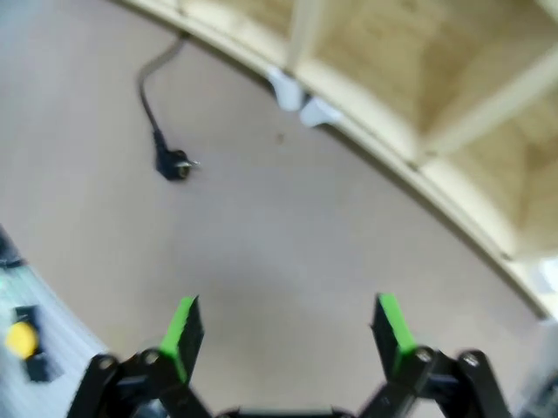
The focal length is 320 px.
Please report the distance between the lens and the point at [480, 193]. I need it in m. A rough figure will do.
0.36
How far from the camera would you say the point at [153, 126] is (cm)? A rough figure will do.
39
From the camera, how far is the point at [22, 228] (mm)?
339
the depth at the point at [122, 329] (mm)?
337
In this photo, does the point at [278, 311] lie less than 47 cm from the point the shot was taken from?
Yes
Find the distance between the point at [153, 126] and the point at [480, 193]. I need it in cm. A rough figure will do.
44
